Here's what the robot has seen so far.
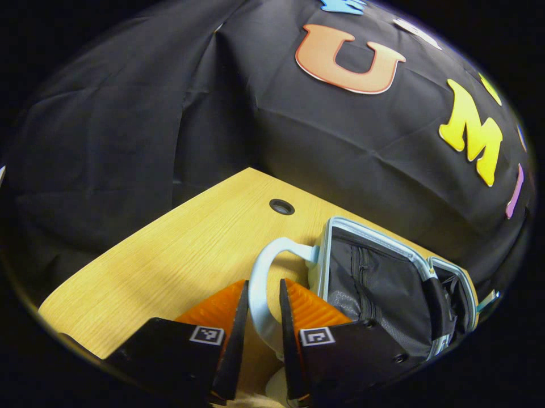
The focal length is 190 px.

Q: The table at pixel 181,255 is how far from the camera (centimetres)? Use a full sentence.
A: The camera is separated from the table at pixel 181,255 by 19.3 centimetres.
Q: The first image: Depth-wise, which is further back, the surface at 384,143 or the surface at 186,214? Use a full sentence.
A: Given the surface at 384,143 and the surface at 186,214, the farther one from the lens is the surface at 384,143.
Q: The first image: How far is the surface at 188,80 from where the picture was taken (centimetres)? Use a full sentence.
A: The surface at 188,80 lies at roughly 30.6 centimetres from the camera.
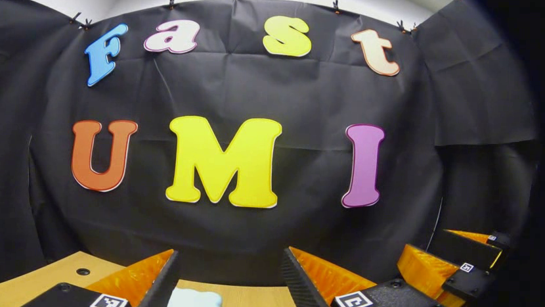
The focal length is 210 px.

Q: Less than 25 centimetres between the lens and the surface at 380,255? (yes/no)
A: no
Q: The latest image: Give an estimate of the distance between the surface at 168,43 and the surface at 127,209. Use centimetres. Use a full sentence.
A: The vector from the surface at 168,43 to the surface at 127,209 has a length of 68.1 centimetres.
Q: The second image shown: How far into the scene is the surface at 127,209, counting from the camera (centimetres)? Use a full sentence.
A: From the look of it, the surface at 127,209 is 53.0 centimetres from the camera.
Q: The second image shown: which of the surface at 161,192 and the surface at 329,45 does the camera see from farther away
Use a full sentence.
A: Of the pair the surface at 161,192 and the surface at 329,45, the one farther out is the surface at 329,45.
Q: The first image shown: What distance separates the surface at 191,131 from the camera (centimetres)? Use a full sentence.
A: Along the camera's viewing axis, the surface at 191,131 is 42.8 centimetres out.
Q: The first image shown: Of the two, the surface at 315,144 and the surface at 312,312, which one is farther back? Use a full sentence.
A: For the surface at 315,144 versus the surface at 312,312, the deeper object is the surface at 315,144.
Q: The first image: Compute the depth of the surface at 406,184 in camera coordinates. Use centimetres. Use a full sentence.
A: The surface at 406,184 sits 37.9 centimetres from the camera.
